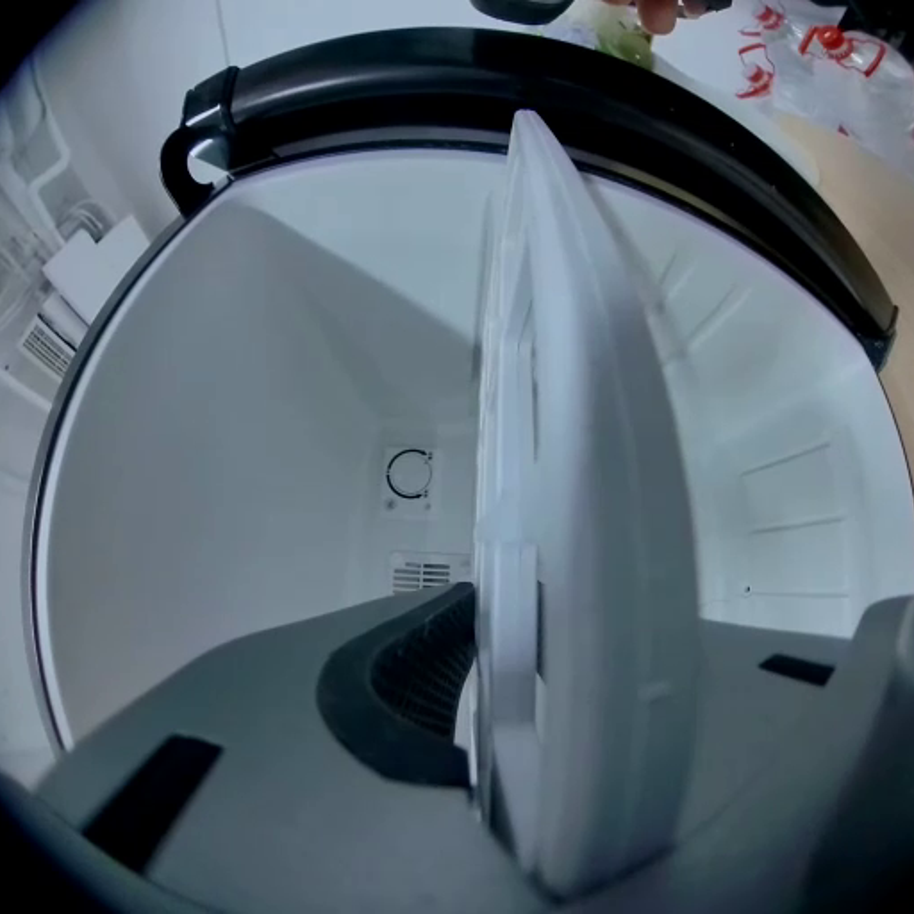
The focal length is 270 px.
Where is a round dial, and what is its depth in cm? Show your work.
Position in the image: (411, 475)
Edge pixels: (408, 448), (408, 498)
Size in the image = 498 - 448 = 50 px
Physical size ≈ 4.1 cm
Distance from the camera = focal length × physical size / size in the image = 270 × 4.1 / 50 = 22.1 cm
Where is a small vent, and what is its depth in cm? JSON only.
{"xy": [431, 577], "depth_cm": 19.5}
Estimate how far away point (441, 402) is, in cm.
19.3
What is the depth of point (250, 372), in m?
0.116
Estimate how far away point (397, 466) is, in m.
0.212
